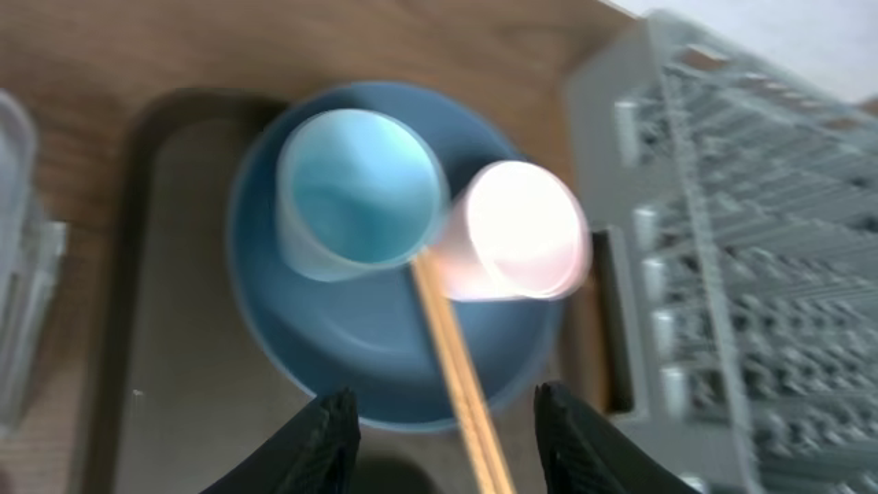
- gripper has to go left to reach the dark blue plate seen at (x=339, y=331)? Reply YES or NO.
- YES
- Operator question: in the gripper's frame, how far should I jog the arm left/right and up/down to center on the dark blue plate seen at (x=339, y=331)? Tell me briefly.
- It's 61 mm to the left and 90 mm down.
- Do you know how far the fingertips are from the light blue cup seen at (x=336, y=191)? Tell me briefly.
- I'd put it at 211 mm.
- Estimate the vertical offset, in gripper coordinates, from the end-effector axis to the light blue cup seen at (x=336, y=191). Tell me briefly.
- Move 20 mm down.
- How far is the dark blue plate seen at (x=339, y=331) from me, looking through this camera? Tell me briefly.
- Approximately 266 mm.
